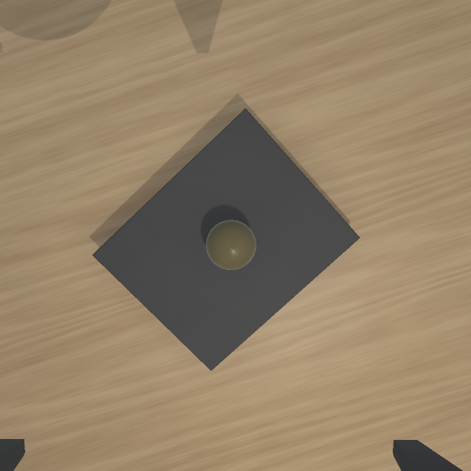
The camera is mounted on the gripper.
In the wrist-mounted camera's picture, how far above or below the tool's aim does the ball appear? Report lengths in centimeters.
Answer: 1.7 cm up
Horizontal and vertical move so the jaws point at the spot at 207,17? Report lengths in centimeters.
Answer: 1.6 cm left and 21.5 cm up
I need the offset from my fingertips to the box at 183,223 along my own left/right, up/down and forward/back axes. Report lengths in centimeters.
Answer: 3.7 cm left, 3.0 cm up and 25.6 cm forward
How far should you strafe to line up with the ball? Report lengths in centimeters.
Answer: 0.5 cm right
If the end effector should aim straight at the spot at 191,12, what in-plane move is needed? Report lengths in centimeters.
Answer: 3.1 cm left and 21.9 cm up
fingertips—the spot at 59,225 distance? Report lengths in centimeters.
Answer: 33.0 cm
